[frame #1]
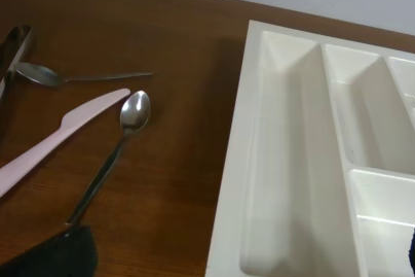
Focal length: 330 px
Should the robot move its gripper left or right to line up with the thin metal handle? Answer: Left.
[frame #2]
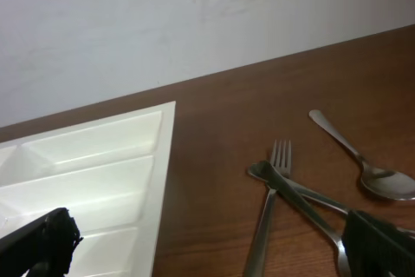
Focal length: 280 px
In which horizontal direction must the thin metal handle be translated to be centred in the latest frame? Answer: Left.
